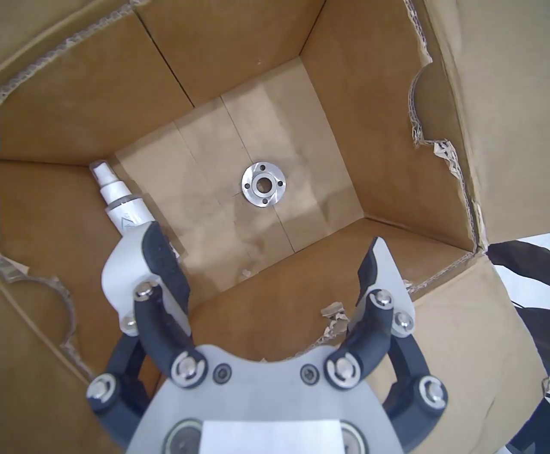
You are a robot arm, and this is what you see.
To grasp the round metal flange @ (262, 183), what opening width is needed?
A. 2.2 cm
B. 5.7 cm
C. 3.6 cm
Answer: B. 5.7 cm
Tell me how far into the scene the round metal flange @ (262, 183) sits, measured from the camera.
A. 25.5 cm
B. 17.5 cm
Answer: A. 25.5 cm
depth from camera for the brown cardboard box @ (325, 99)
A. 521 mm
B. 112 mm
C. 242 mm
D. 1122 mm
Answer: C. 242 mm
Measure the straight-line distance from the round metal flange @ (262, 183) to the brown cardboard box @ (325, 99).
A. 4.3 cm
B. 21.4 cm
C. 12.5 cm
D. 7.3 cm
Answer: C. 12.5 cm
